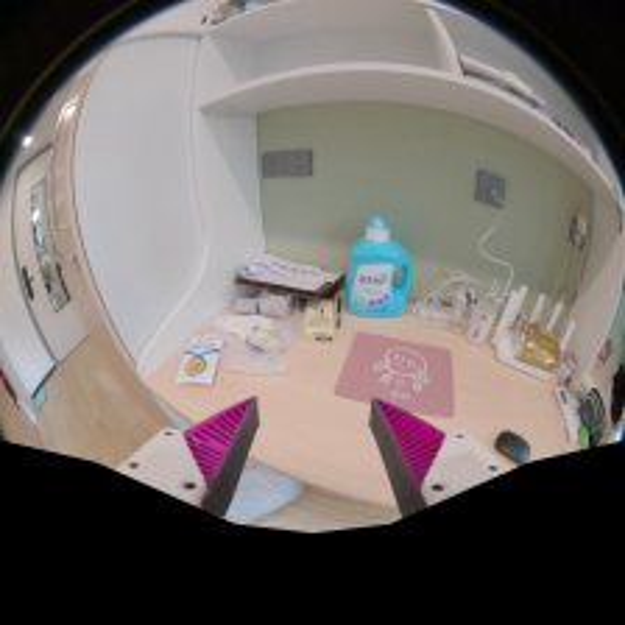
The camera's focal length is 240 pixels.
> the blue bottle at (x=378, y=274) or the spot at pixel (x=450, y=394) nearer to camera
spot at pixel (x=450, y=394)
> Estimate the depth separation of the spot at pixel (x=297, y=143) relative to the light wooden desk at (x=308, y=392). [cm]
11.7
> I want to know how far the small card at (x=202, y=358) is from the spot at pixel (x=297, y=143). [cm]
65.1
